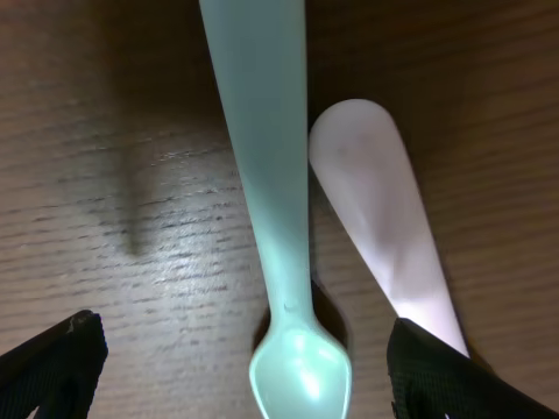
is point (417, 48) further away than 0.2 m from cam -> No
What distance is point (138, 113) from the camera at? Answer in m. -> 0.091 m
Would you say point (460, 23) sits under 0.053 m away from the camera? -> No
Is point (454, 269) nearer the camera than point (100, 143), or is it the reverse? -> Point (100, 143)
